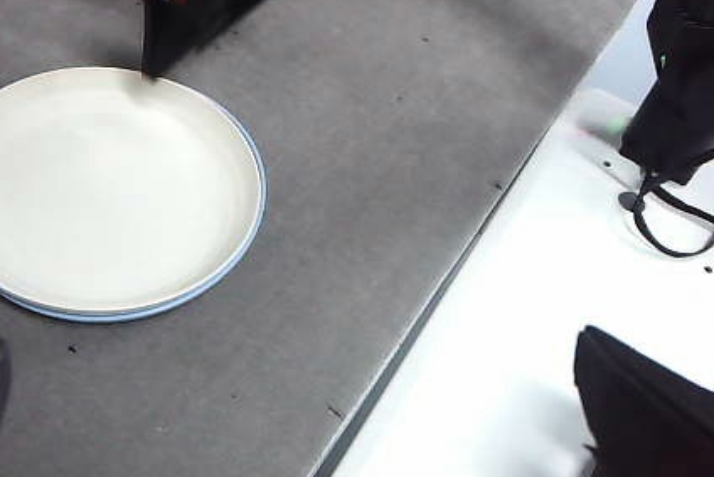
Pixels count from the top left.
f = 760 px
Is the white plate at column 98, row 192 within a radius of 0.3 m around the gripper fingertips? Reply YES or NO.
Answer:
NO
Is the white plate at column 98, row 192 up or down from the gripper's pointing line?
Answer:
down
